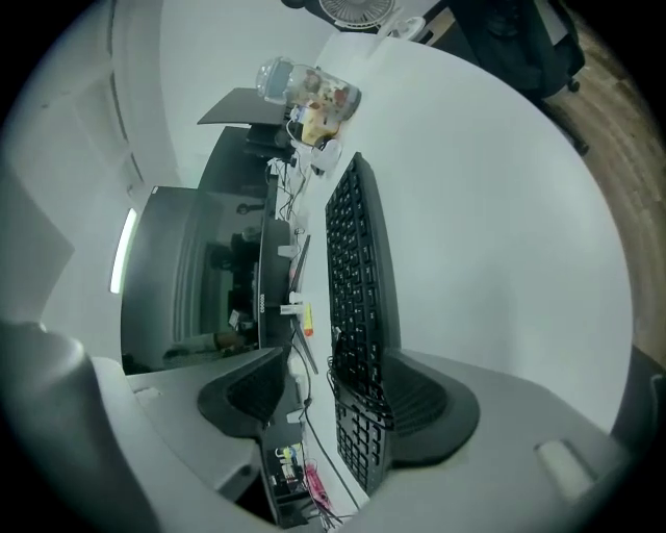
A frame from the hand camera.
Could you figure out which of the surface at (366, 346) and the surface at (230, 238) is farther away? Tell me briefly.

The farther one is the surface at (230, 238).

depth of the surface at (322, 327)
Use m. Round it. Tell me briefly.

Maybe 0.32 meters.

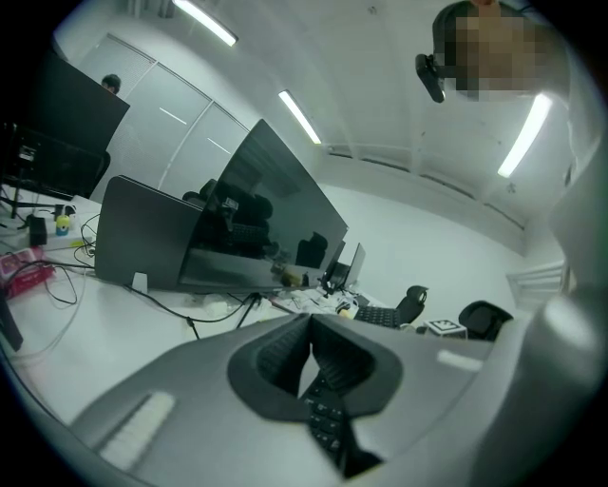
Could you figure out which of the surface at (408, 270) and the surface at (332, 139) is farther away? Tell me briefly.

The farther one is the surface at (332, 139).

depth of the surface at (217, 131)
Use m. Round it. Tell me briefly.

Maybe 1.81 meters.

